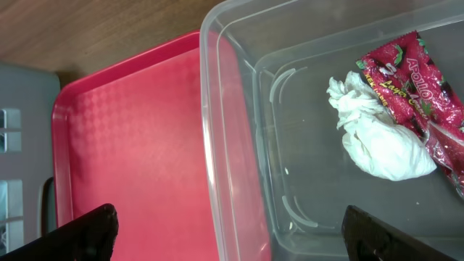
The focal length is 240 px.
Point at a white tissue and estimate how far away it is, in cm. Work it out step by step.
Position in the image: (384, 147)
Edge pixels: (328, 88), (412, 177)
Size in pixels = √((412 − 328)² + (177 − 88)²) = 122 px
Actual size ≈ 8.6 cm
Distance = focal length × actual size / size in pixels = 240 × 8.6 / 122 = 16.9 cm
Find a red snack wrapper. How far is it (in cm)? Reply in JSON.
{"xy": [411, 87], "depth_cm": 17.4}
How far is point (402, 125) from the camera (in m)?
0.163
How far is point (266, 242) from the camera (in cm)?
21.3
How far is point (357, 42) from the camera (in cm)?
20.4
